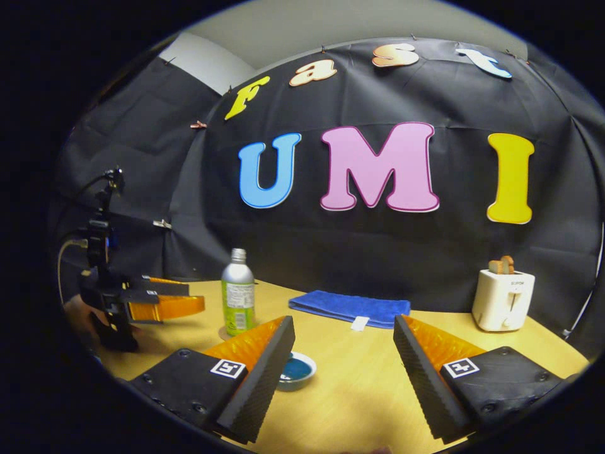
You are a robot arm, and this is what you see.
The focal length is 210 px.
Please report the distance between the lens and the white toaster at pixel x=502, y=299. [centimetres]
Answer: 24.2 centimetres
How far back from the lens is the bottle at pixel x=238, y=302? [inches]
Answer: 13.9 inches
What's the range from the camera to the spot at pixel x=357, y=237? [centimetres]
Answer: 63.8 centimetres
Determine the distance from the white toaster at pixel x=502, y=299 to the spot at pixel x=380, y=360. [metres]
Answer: 0.302 metres
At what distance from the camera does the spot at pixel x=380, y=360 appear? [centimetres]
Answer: 28.0 centimetres
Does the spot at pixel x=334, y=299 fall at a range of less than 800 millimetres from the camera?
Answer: yes
